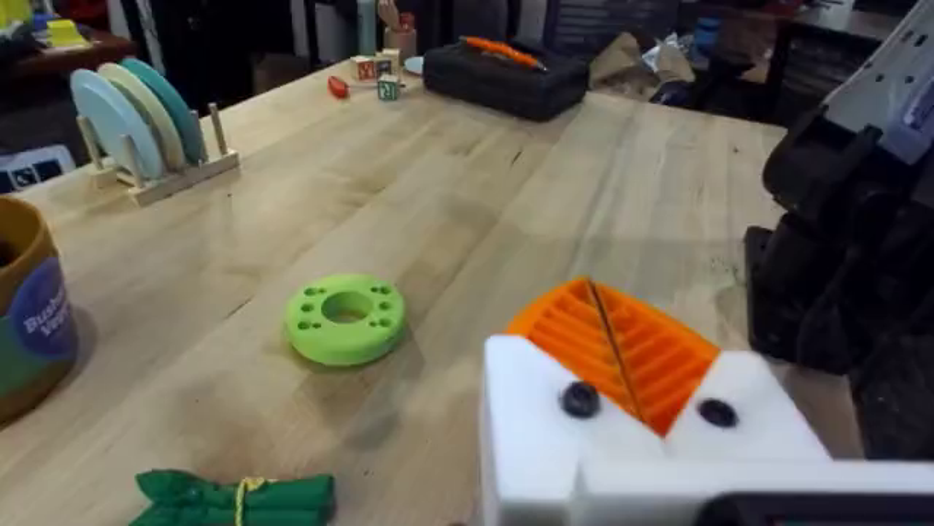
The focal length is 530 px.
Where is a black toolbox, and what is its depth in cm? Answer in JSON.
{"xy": [504, 75], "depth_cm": 79.1}
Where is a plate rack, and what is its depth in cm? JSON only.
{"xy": [161, 187], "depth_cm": 54.7}
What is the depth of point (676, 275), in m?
0.495
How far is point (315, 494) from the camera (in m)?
0.274
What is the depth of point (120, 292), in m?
0.427
